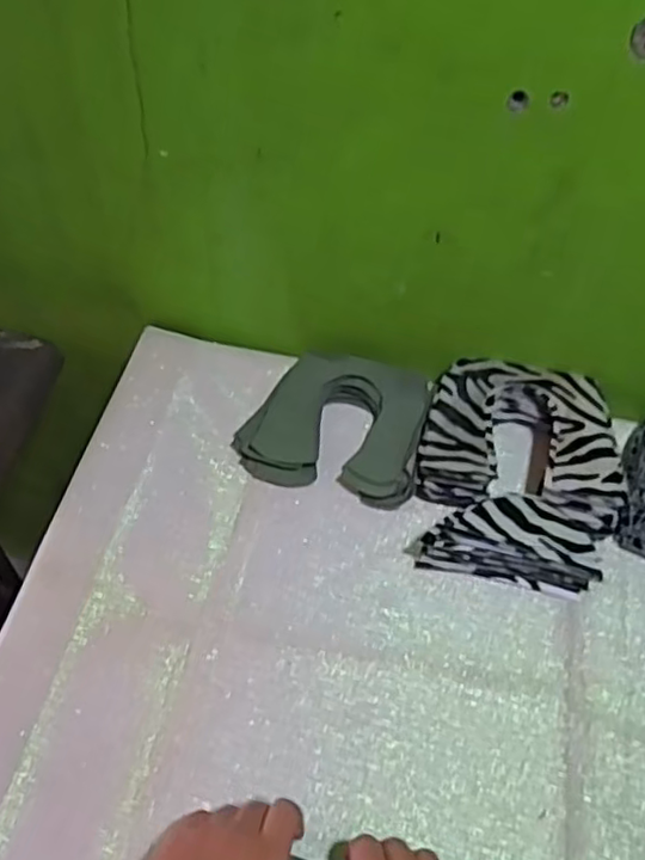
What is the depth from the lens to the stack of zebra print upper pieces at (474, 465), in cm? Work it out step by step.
Edges: (520, 363), (520, 586)
Real size across the line of sight ≈ 18.7 cm
Size in the image = 586 - 363 = 223 px
Focal length ≈ 750 px
Depth = focal length · real size / size in the image = 750 · 18.7 / 223 = 62.9 cm
